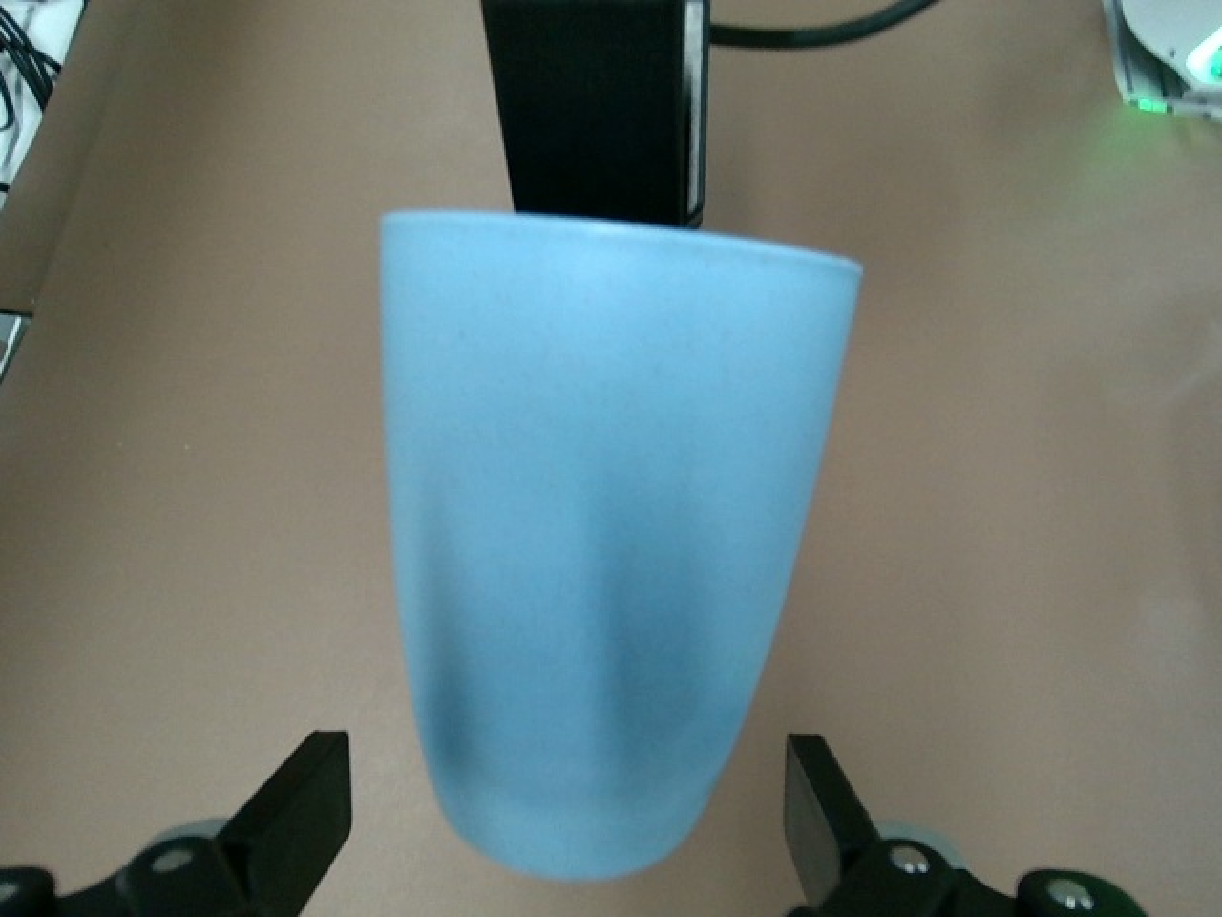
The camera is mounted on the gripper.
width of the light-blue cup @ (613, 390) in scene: 3.5 inches
